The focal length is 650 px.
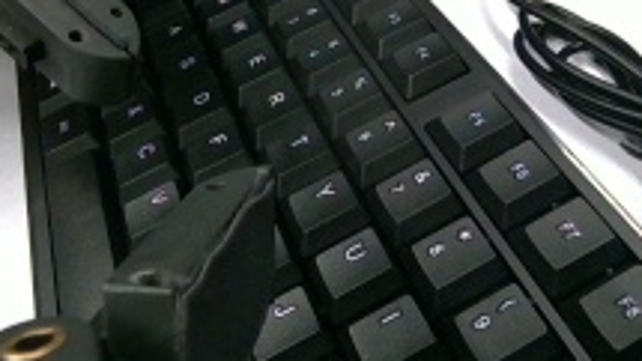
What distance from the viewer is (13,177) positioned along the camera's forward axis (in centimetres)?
22.0

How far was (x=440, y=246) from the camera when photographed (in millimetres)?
133

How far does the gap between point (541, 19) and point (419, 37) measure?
37mm

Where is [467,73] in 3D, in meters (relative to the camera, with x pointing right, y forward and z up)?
(0.038, 0.165, 0.028)

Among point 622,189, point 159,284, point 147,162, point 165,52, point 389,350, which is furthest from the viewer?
point 165,52

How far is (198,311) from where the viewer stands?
68 mm

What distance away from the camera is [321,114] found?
0.173 m

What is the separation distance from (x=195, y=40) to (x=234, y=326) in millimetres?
146

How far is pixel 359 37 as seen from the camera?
187 millimetres

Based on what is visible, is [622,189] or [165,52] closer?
[622,189]

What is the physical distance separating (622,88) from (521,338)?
0.280 ft

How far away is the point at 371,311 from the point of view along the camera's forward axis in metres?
0.132

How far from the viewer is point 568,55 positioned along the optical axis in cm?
17.7

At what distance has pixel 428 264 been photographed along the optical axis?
0.433 ft

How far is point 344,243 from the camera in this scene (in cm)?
14.2

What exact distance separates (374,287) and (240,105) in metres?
0.075

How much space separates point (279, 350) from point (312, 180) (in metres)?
0.043

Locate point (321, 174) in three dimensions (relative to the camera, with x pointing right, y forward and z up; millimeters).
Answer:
(0, 158, 1)

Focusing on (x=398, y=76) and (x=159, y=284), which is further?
(x=398, y=76)

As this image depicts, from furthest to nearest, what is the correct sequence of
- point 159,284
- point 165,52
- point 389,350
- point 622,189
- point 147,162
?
point 165,52 → point 147,162 → point 622,189 → point 389,350 → point 159,284

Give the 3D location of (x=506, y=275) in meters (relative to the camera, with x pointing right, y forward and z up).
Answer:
(0.037, 0.128, -0.019)

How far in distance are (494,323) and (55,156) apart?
13.6cm
